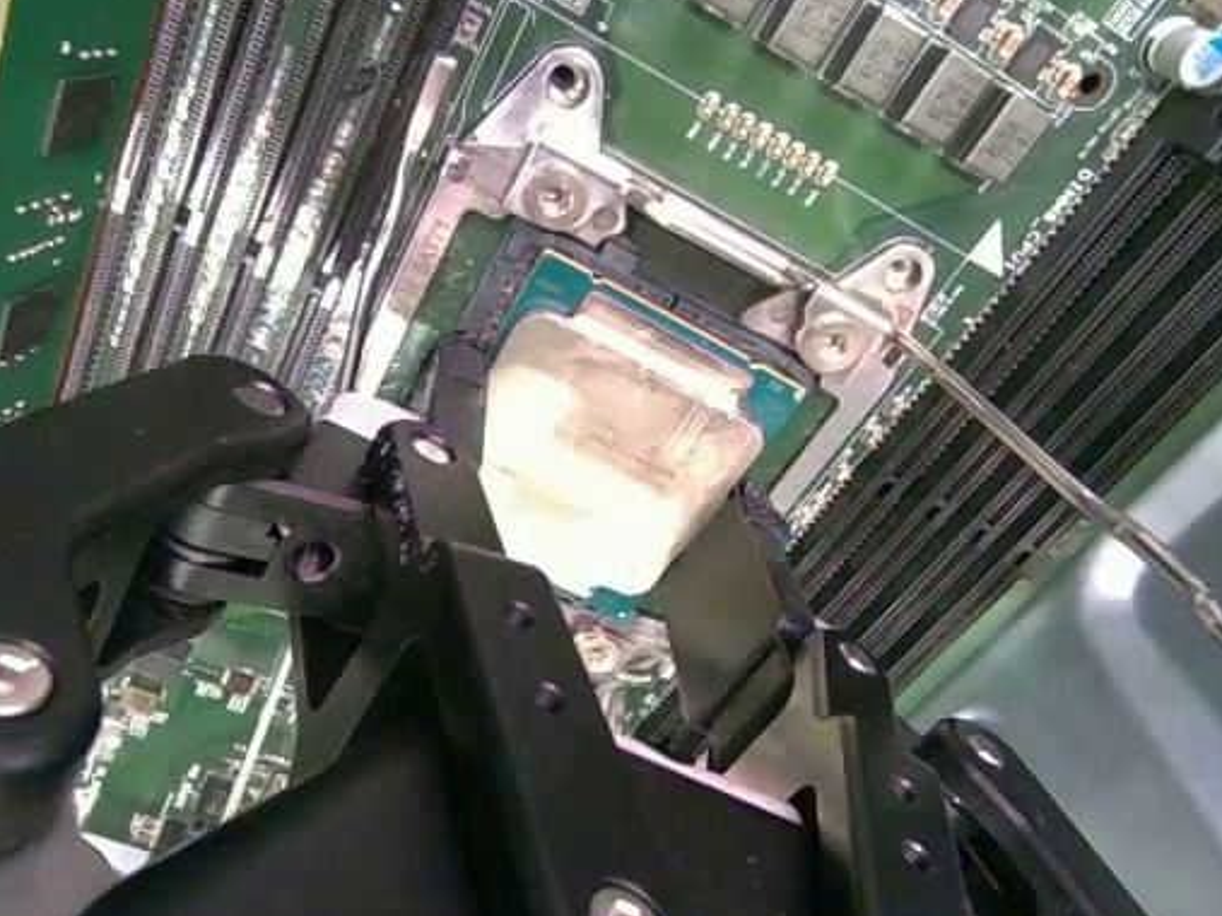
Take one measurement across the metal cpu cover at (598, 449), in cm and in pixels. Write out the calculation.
Physical span ≈ 3.9 cm
Edge pixels: (490, 392), (711, 510)
Span in the image = √((711 - 490)² + (510 - 392)²) = 251 px
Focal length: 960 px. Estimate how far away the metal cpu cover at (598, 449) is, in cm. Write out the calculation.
Distance from the camera = focal length · physical span / span in the image = 960 · 3.9 / 251 = 14.9 cm
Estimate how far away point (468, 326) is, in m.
0.14
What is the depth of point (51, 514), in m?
0.07
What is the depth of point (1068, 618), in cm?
17.0
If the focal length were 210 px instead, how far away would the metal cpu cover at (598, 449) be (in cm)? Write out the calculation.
Distance from the camera = focal length · physical span / span in the image = 210 · 3.9 / 251 = 3.3 cm
